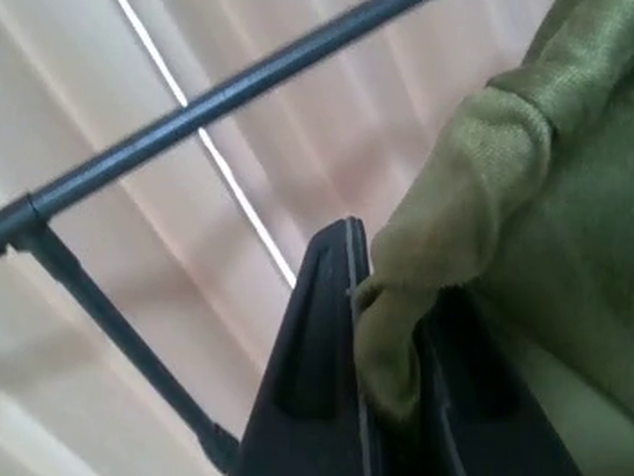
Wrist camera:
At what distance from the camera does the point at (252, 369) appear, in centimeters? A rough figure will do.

Roughly 87 cm from the viewpoint.

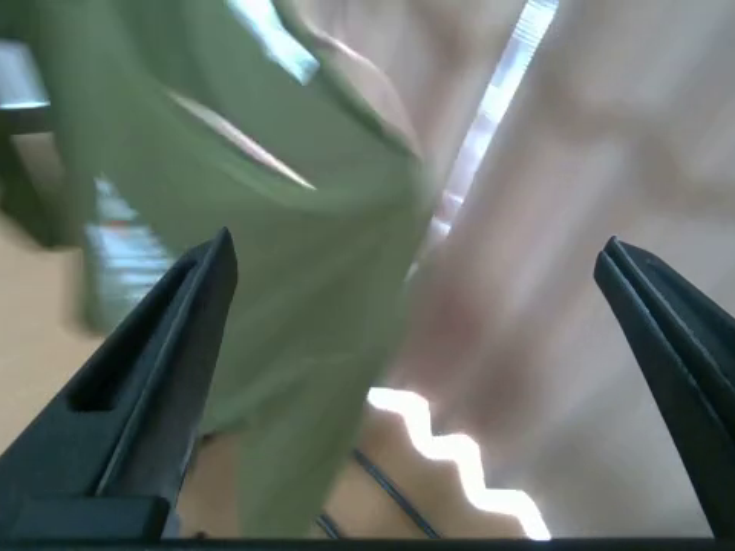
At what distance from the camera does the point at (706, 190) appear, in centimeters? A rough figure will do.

Roughly 61 cm from the viewpoint.

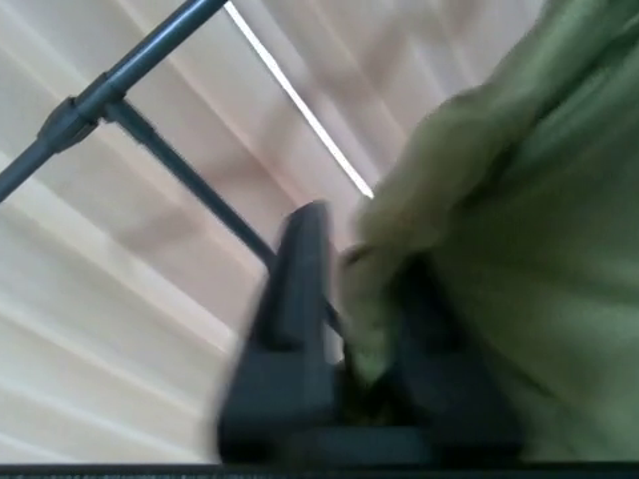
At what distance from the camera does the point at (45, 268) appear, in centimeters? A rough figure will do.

Roughly 74 cm from the viewpoint.

